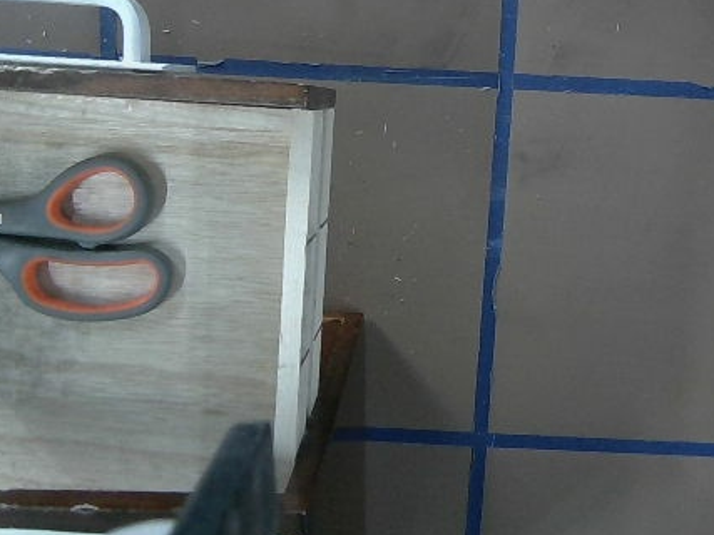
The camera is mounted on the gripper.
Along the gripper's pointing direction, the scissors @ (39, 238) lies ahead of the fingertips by 20.2 centimeters.
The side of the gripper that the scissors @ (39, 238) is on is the left.
